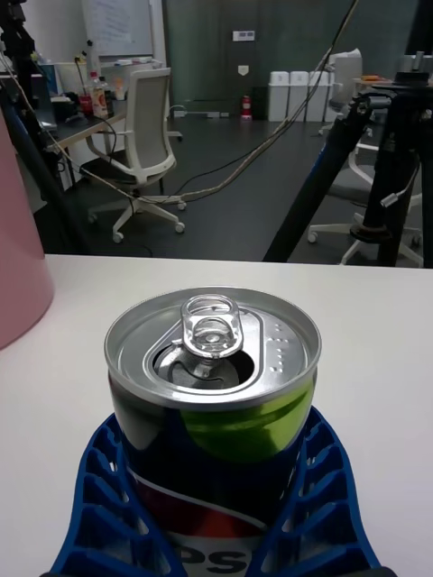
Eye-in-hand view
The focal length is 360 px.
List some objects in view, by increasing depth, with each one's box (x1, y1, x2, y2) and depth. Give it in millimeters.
- black tripod: [263, 0, 433, 268], 473 mm
- black tripod: [0, 0, 90, 254], 739 mm
- wooden desk: [56, 101, 127, 148], 1496 mm
- plastic bottle: [89, 71, 108, 119], 1732 mm
- white office chair: [308, 143, 423, 267], 1771 mm
- plastic bottle: [99, 76, 114, 116], 1842 mm
- white office chair: [81, 69, 186, 243], 2168 mm
- plastic bottle: [115, 78, 125, 101], 2473 mm
- whiteboard: [82, 0, 153, 56], 2990 mm
- white office chair: [319, 49, 363, 135], 4930 mm
- white trash bin: [289, 71, 309, 122], 5628 mm
- white trash bin: [268, 71, 290, 122], 5723 mm
- red fire extinguisher: [241, 96, 252, 121], 6000 mm

